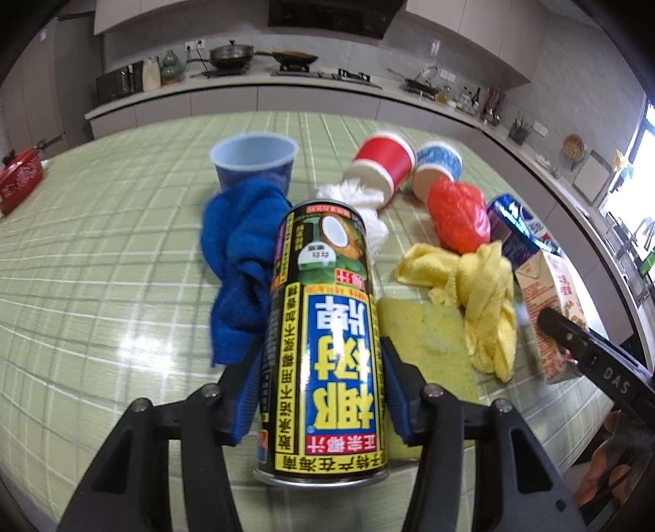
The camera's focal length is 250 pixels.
### please estimate depth for the black-and-yellow coconut juice can
Use mm. Digits only.
87

### Does the yellow cloth located at 483,295 lie beyond 100 mm of the camera? (yes/no)
yes

### Could you figure out which of the spot at 314,450 and the spot at 159,261 is farther away?
spot at 159,261

### Estimate how far from the lens the spot at 384,294 is. Use mm. Digits only.
191

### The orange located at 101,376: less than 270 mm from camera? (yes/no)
not in view

### Distance from the blue cloth located at 242,254 to the spot at 378,381 in mm? Digits only.
106

